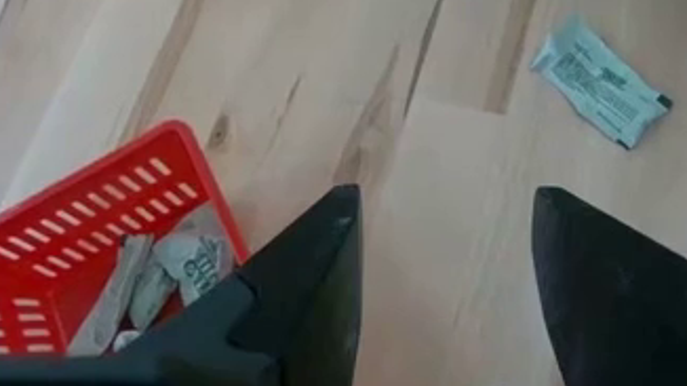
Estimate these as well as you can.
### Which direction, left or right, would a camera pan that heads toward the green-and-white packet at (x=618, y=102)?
right

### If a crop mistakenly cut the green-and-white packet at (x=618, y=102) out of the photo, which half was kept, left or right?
left

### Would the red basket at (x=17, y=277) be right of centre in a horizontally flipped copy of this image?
yes

